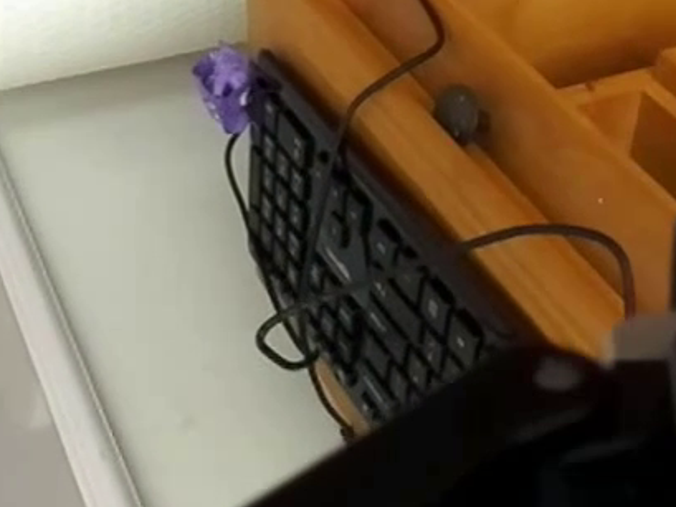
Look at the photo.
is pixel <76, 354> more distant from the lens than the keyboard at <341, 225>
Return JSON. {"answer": true}
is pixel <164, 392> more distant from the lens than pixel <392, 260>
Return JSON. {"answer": true}
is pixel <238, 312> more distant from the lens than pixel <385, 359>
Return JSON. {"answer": true}
